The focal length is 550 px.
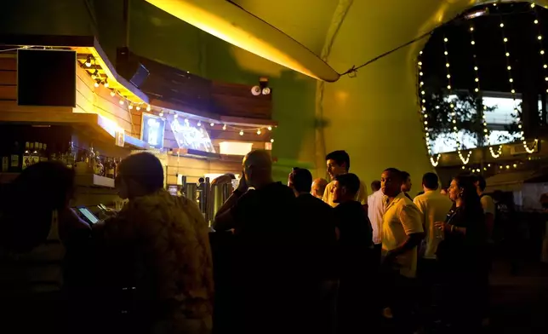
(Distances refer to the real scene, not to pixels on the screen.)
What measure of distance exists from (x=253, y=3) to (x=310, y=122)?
206cm

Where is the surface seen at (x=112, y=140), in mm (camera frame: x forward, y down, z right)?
(5570, -270, -1622)

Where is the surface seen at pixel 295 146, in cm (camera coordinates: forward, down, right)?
(892, -32, 35)

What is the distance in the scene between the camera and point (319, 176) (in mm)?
8953

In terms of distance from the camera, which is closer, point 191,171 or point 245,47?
point 245,47

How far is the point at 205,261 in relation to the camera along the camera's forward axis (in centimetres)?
243

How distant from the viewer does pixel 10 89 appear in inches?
177

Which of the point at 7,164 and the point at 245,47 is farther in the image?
the point at 245,47

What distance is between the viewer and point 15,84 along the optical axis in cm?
452

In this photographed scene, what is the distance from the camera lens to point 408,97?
29.7 feet

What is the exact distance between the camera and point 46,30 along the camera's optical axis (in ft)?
22.8

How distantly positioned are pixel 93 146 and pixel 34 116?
1387mm

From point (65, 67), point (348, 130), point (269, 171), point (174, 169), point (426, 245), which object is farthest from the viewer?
point (348, 130)

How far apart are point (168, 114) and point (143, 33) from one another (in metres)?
1.27

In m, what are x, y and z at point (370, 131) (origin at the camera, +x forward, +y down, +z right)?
(8.95, -0.57, 1.56)

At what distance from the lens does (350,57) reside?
8812 mm

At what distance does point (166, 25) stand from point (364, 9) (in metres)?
3.08

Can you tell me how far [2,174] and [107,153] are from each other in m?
2.10

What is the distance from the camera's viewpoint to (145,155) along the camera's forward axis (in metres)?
2.44

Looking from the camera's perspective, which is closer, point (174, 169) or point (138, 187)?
point (138, 187)

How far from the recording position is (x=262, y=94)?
8469mm

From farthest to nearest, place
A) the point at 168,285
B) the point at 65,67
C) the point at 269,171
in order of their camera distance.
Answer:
the point at 65,67, the point at 269,171, the point at 168,285

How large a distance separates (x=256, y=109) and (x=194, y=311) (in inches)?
246
